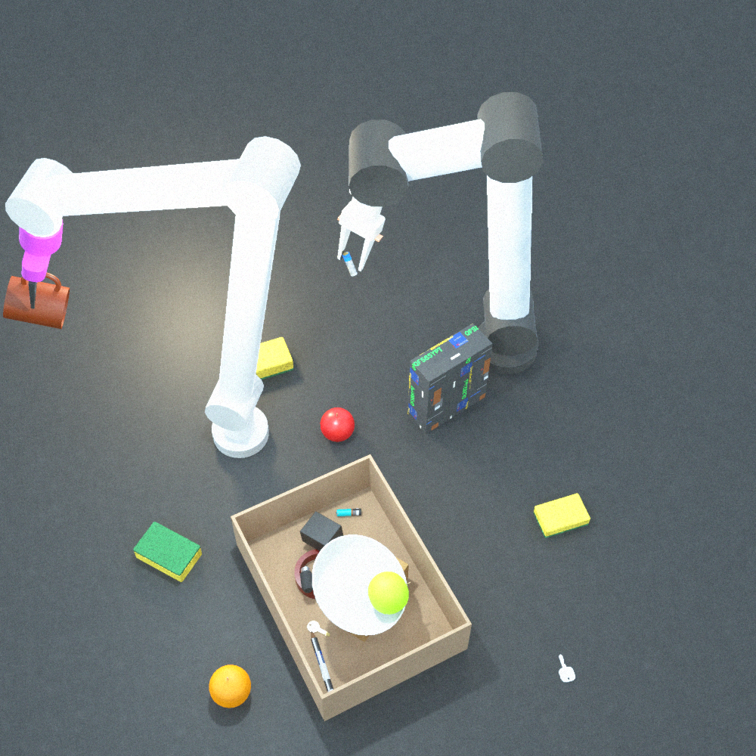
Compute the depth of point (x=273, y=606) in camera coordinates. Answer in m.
2.13
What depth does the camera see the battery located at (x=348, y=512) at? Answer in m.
2.32
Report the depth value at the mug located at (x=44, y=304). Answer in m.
2.23
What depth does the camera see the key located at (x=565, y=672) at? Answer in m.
2.15
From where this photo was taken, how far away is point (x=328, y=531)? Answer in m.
2.24
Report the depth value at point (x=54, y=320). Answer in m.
2.24
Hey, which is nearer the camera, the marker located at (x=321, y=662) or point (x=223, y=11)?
marker located at (x=321, y=662)
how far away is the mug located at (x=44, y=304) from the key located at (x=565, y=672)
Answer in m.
1.21
